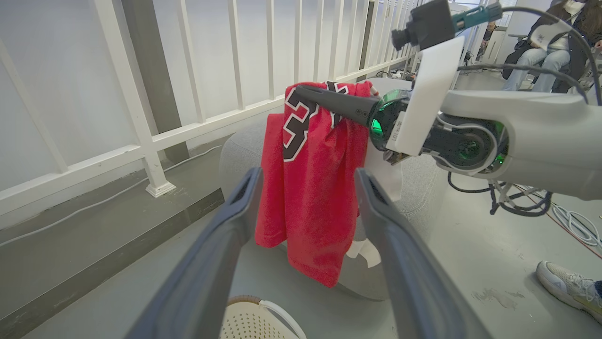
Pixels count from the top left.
**How far does the point at <263, 69> lie from the point of view of this shot?**
1226 millimeters

**please estimate depth for the point at <347, 326>**
527 millimeters

**Seen from the camera, which is farther off, the point at <201, 150> or the point at <413, 209>?**
The point at <201, 150>

**What's the camera depth reading for the point at <512, 152>?**
161 millimeters

